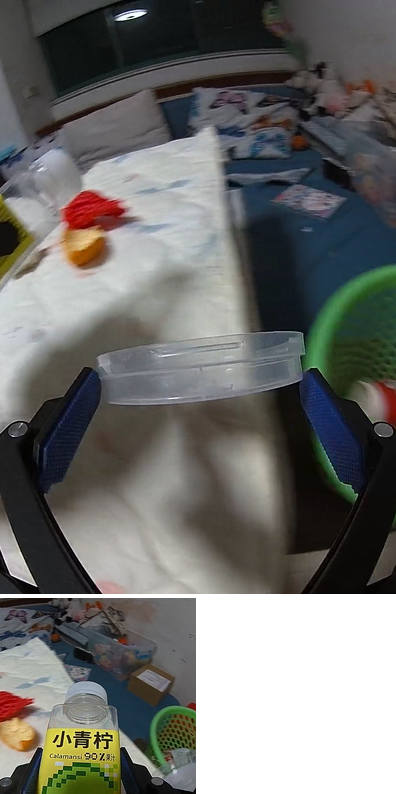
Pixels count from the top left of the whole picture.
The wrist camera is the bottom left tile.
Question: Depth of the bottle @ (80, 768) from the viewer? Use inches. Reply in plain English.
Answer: That's 3.4 in.

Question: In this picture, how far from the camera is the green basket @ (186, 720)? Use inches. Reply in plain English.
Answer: 17.8 in from the camera.

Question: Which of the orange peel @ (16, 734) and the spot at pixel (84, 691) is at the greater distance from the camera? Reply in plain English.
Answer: The farther one is the orange peel @ (16, 734).

